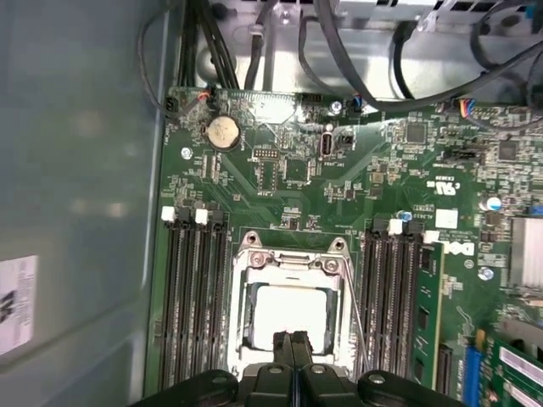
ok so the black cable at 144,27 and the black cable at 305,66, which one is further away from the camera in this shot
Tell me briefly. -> The black cable at 305,66 lies farther out.
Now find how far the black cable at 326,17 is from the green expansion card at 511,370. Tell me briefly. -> Around 19.8 centimetres, point to point.
